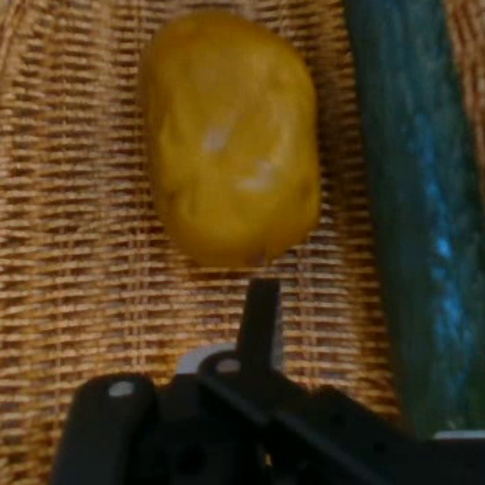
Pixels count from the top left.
- For grasp planning: is the width of the yellow-brown potato less than 7 cm?
- yes
- To get to the long dark cucumber, must the basket at (4, 240) move right or left in the picture?
- right
- Which way, up or down in the image, would the basket at (4, 240) have to slide to end up at the yellow-brown potato?
- up
- Work out the camera-relative left/right, up/down and forward/back move that takes the yellow-brown potato at (232, 137) to the spot where the long dark cucumber at (415, 143) is. Use cm.
- right by 6.0 cm / down by 0.2 cm / forward by 0.3 cm
